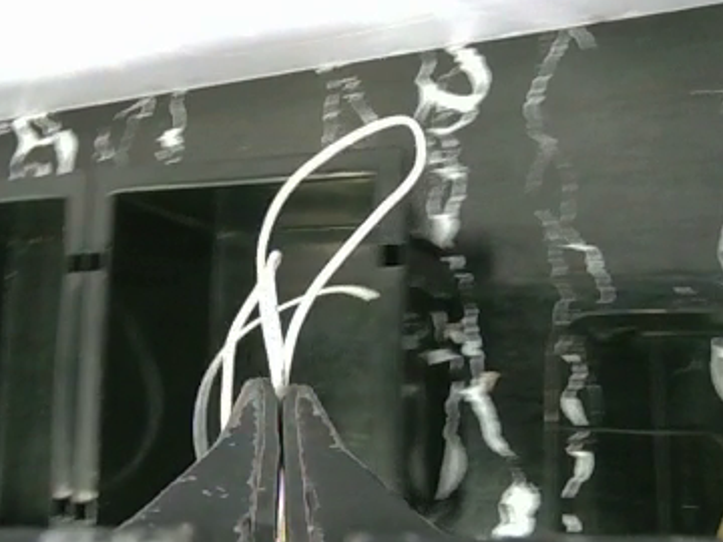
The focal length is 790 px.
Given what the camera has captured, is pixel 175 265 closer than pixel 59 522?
No

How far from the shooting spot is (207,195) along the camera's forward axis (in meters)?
0.28

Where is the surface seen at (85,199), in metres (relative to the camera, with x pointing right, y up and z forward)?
(-0.102, 0.026, 0.284)

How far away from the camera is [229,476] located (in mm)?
94

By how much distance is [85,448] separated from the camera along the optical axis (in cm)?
26.9

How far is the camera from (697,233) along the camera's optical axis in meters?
0.29

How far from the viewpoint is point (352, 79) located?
1.125 feet

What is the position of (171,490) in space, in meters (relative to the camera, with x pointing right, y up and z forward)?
(-0.022, -0.026, 0.090)

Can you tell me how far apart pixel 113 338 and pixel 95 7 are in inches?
4.79

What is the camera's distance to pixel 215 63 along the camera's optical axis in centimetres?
34.2

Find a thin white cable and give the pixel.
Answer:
(330, 199)

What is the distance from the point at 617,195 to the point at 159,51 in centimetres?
19.1

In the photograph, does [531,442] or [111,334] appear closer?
[111,334]

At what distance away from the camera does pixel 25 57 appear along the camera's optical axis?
1.071 feet

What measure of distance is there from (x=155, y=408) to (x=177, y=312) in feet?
0.13

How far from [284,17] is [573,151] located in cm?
12.1

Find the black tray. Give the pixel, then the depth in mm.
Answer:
[73,219], 284 mm

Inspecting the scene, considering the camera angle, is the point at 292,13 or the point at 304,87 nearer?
the point at 292,13

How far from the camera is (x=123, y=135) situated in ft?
1.24
